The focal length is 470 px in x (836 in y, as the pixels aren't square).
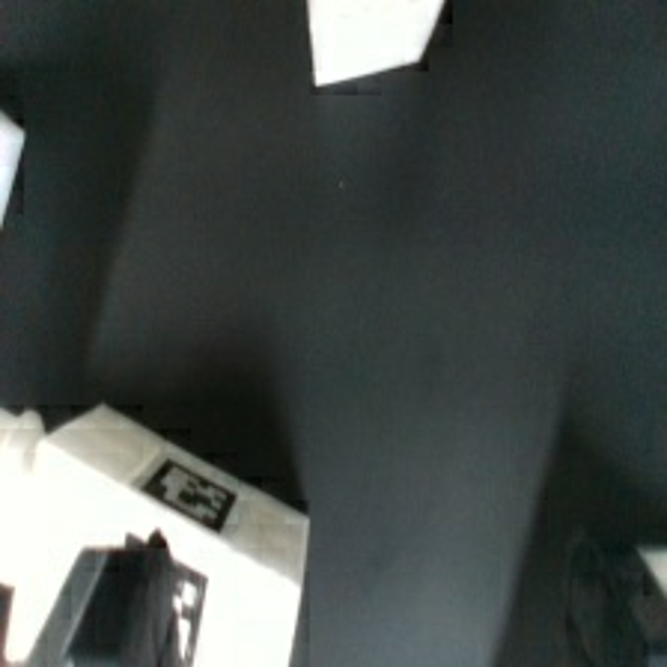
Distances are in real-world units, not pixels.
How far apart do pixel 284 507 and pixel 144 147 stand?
70mm

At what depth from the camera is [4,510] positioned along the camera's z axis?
0.367 feet

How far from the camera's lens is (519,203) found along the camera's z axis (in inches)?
5.38

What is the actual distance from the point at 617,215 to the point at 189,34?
127mm

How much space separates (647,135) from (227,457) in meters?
0.133

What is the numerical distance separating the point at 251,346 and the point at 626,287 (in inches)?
4.32

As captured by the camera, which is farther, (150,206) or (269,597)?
(150,206)

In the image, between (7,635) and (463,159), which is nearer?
(7,635)

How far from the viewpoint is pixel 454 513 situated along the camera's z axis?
5.47 inches

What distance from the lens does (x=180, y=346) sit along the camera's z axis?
0.136m

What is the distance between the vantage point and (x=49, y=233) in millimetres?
134

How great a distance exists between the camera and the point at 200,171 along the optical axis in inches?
5.30

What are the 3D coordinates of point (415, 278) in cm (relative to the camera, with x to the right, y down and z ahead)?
(2.2, -0.8, 13.7)

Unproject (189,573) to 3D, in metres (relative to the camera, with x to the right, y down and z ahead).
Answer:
(-0.034, 0.031, 0.107)

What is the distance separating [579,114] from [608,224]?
20 millimetres

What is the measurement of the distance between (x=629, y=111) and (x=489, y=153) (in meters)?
0.041

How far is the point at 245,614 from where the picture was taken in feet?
0.351

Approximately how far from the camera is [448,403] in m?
0.138

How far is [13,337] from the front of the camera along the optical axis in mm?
135

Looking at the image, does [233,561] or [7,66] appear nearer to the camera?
[233,561]

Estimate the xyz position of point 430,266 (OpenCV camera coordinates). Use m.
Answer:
(0.027, -0.010, 0.137)
